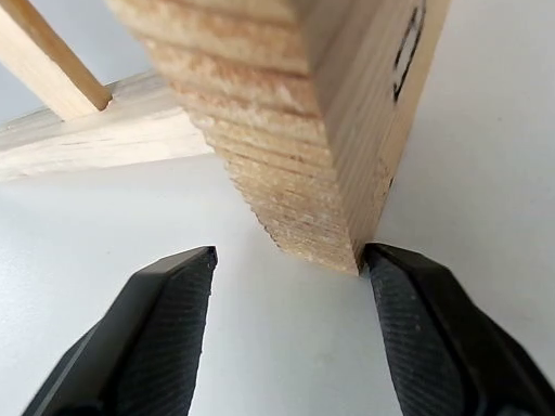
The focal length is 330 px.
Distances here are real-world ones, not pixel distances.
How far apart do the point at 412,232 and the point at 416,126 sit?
4.3cm

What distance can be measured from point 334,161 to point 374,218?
4.3 cm

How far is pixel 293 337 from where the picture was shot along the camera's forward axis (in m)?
0.095

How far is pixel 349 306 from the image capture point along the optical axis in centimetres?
9.5

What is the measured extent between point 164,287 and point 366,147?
5.2 cm

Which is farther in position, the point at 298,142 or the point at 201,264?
the point at 201,264

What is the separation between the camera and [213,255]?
8.9 cm

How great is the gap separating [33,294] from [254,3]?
157 mm

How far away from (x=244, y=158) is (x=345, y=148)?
21mm

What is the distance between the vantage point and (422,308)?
0.061 m

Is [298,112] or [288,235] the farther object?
[288,235]

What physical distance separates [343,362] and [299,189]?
51 millimetres

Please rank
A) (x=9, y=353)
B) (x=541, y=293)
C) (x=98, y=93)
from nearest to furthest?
(x=541, y=293), (x=9, y=353), (x=98, y=93)

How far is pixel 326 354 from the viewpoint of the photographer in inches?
3.53

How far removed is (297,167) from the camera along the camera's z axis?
0.064 meters

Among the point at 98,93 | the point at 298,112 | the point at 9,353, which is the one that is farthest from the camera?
the point at 98,93

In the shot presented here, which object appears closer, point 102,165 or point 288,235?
point 288,235

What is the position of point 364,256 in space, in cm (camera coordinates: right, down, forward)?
(2.6, 1.4, 9.5)

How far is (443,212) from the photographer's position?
100mm

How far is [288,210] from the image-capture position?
0.080m

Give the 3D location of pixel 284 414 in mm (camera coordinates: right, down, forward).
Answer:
(2, 55, 84)

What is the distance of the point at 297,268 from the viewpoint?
10.6cm

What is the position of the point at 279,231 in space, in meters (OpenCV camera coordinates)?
(0.001, 0.007, 0.094)
